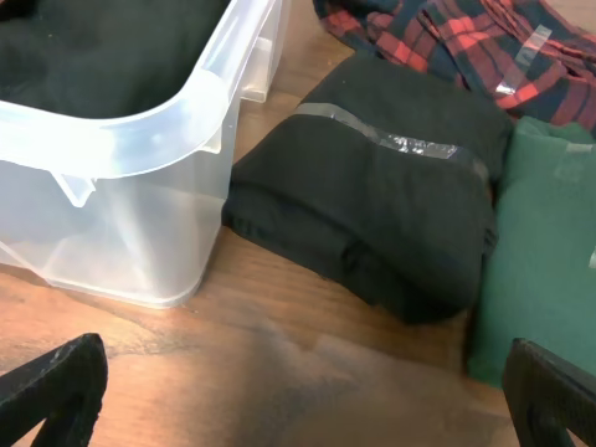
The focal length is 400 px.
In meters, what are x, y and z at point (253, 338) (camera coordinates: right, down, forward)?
(-0.022, 0.057, 0.200)

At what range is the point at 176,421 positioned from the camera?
17.5 cm

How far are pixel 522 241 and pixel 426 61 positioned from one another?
0.568ft

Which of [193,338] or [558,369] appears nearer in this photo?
[558,369]

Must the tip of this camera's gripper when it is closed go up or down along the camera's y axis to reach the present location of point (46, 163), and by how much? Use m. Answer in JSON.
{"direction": "up", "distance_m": 0.050}

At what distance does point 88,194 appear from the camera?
4.83 inches

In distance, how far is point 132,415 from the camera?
0.573ft

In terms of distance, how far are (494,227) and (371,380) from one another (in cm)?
9.7

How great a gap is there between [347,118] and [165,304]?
144 millimetres

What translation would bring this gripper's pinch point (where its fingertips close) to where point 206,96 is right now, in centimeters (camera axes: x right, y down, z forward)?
(-2.7, -7.0, 1.7)

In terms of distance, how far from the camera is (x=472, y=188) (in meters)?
0.207

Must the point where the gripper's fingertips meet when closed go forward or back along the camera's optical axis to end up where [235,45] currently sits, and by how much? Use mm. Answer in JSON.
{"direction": "forward", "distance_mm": 35}

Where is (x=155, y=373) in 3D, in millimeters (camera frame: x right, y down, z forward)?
(-65, 69, 186)

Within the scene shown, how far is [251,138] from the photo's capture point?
27.6cm

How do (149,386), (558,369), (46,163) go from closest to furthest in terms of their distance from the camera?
(558,369) < (46,163) < (149,386)

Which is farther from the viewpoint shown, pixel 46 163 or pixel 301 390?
pixel 301 390

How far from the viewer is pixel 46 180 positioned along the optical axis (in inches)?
4.82

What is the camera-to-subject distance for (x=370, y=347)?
204mm

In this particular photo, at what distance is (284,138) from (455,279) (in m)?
0.115

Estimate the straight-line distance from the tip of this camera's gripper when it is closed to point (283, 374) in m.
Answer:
0.104

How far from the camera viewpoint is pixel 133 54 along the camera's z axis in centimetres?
19.9

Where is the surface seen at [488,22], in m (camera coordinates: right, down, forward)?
(0.148, -0.156, 0.308)

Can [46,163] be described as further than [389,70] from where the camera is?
No

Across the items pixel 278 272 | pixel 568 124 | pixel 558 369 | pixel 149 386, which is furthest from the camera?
pixel 568 124

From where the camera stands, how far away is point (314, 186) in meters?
0.203

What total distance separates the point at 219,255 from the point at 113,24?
13.1cm

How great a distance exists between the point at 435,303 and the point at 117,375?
0.152m
